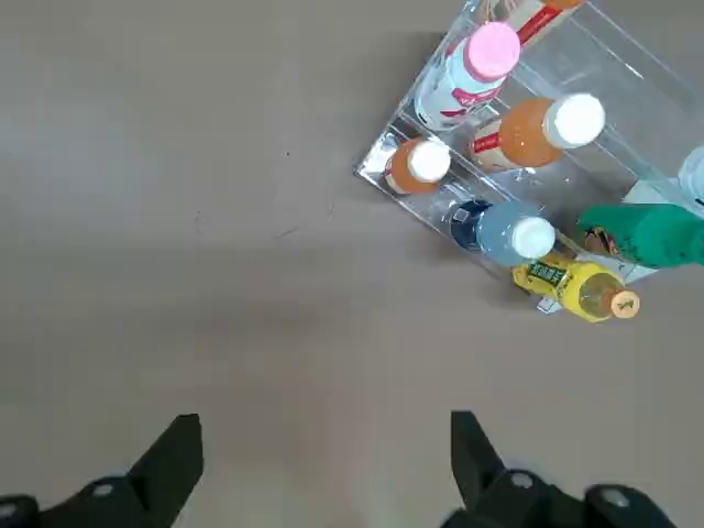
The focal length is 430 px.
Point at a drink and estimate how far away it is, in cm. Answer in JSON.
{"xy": [531, 136], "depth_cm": 35.5}
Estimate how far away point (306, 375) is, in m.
0.66
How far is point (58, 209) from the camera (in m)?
0.62
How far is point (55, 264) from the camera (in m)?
0.63
